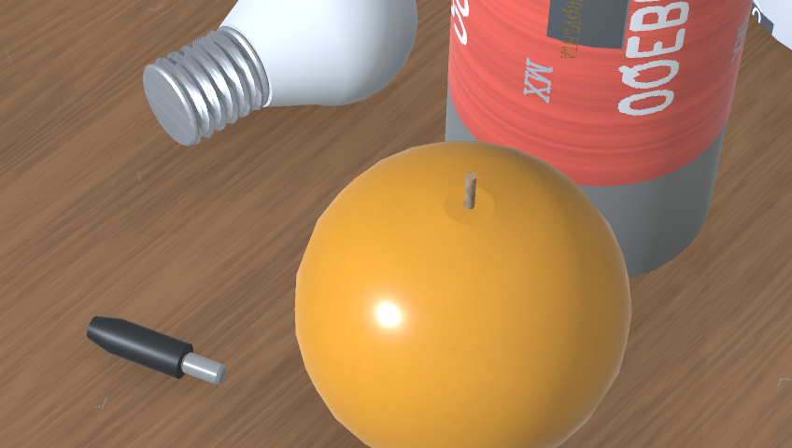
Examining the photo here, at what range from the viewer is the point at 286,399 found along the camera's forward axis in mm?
514

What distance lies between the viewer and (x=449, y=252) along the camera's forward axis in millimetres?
451

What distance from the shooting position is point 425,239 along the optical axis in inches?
17.86

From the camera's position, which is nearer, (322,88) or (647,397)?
(647,397)

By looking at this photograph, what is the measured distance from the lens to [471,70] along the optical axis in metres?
0.506

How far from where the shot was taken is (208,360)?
20.19 inches

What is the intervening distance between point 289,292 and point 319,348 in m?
0.072

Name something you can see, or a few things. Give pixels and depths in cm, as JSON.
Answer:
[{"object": "plug", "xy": [152, 349], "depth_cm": 51.3}]

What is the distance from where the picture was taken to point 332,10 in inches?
21.47

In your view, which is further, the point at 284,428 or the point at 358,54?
the point at 358,54

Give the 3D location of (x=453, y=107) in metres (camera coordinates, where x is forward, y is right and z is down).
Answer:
(0.529, 0.015, -0.031)

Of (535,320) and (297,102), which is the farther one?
(297,102)

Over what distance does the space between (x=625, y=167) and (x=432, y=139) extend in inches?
3.32

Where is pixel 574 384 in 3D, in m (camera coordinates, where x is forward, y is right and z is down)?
(0.460, 0.041, 0.037)

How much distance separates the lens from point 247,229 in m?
0.551

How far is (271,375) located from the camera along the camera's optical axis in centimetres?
51.9

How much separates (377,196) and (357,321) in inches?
1.22

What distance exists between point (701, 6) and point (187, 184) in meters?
0.165
